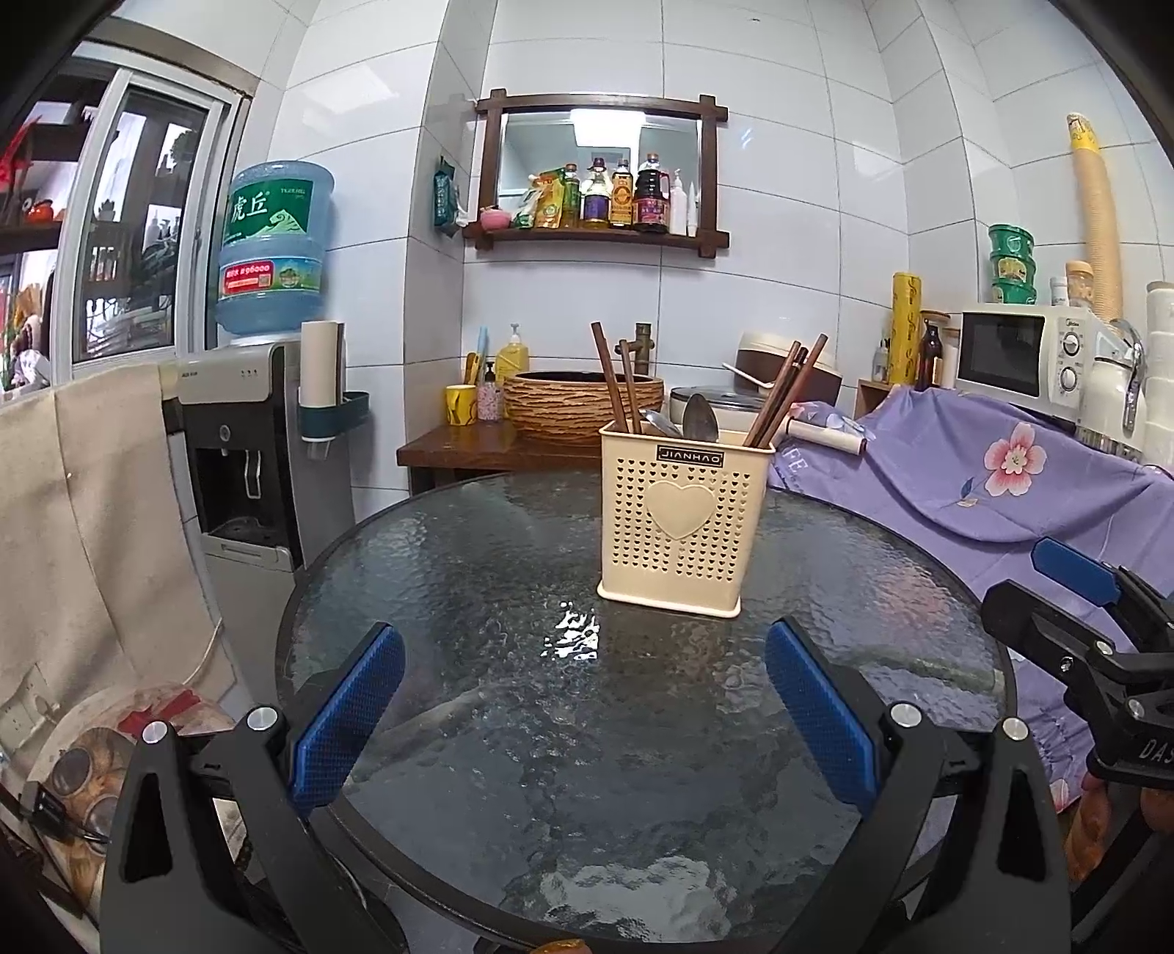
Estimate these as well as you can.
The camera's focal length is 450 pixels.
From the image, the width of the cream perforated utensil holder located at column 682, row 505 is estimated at 5.1 inches.
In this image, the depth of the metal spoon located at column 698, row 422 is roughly 15.0 inches.
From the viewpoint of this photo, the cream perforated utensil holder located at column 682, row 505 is 14.1 inches away.
